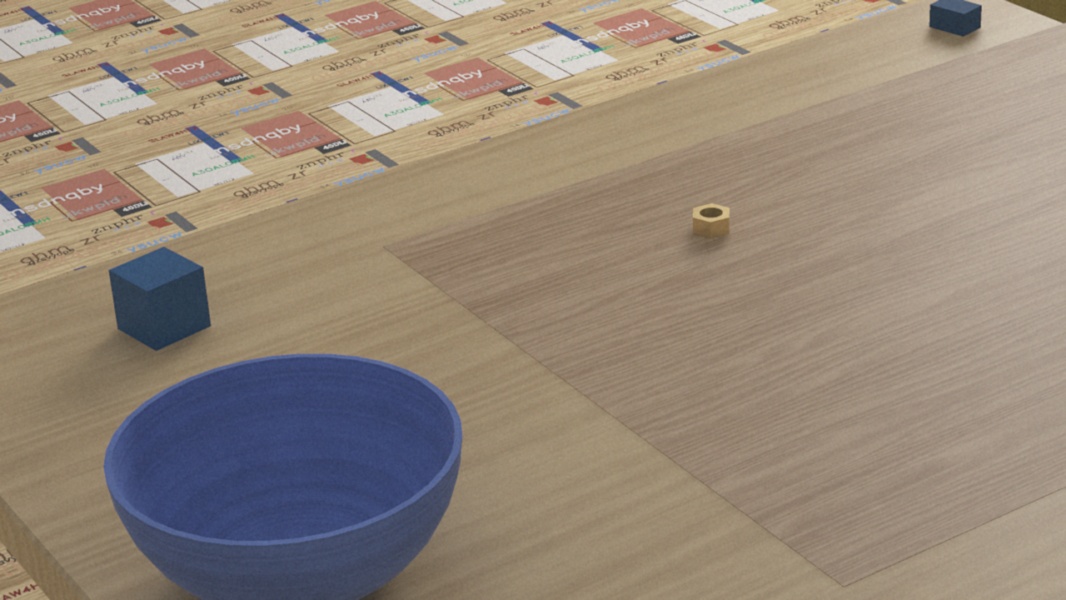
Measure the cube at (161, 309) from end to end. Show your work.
Actual size ≈ 5.0 cm
Endpoints: (153, 251), (167, 345)
Apparent size = √((167 − 153)² + (345 − 251)²) = 95 px
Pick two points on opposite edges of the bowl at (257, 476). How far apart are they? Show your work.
Actual size ≈ 14.2 cm
Endpoints: (105, 476), (456, 476)
Apparent size = 456 − 105 = 351 px
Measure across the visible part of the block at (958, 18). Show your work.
Actual size ≈ 3.2 cm
Endpoints: (929, 18), (980, 18)
Apparent size = 980 − 929 = 51 px
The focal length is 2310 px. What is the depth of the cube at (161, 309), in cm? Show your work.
Distance from the camera = focal length × actual size ÷ apparent size = 2310 × 5.0 ÷ 95 = 121.6 cm
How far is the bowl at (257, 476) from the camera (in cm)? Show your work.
Distance from the camera = focal length × actual size ÷ apparent size = 2310 × 14.2 ÷ 351 = 93.5 cm
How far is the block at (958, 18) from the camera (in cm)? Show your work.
Distance from the camera = focal length × actual size ÷ apparent size = 2310 × 3.2 ÷ 51 = 144.9 cm
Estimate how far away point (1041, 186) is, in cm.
126.0
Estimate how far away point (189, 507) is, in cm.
98.9
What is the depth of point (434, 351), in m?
1.134
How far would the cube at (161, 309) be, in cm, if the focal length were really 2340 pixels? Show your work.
Distance from the camera = focal length × actual size ÷ apparent size = 2340 × 5.0 ÷ 95 = 123.2 cm
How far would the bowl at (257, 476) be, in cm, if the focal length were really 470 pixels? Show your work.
Distance from the camera = focal length × actual size ÷ apparent size = 470 × 14.2 ÷ 351 = 19.0 cm
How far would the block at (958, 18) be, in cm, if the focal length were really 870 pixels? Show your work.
Distance from the camera = focal length × actual size ÷ apparent size = 870 × 3.2 ÷ 51 = 54.6 cm
